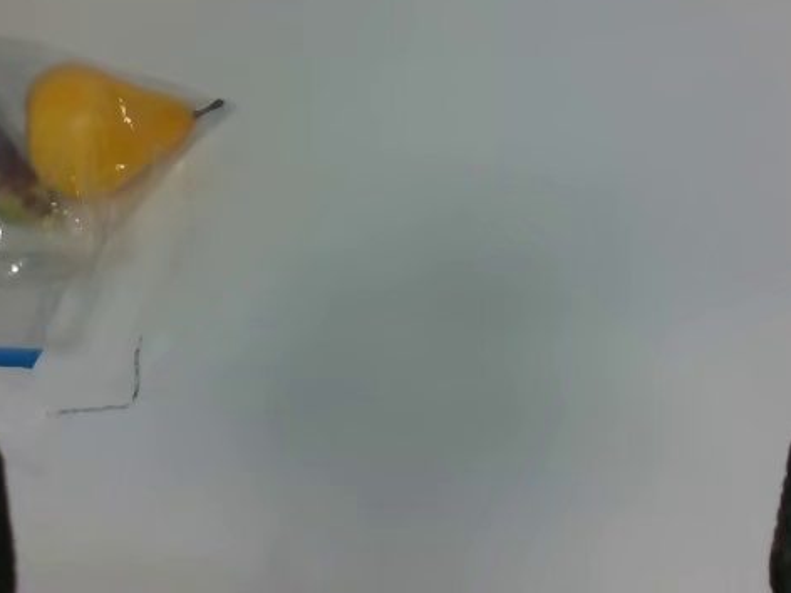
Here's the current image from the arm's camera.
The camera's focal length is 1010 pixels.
Query: What lateral offset separates the pear at pixel x=98, y=128 from the gripper's fingertips? Answer in cm. Positive means right.
Result: -13.7
Query: Looking at this photo, what's the depth of the pear at pixel x=98, y=128? Answer in cm.
Result: 53.0
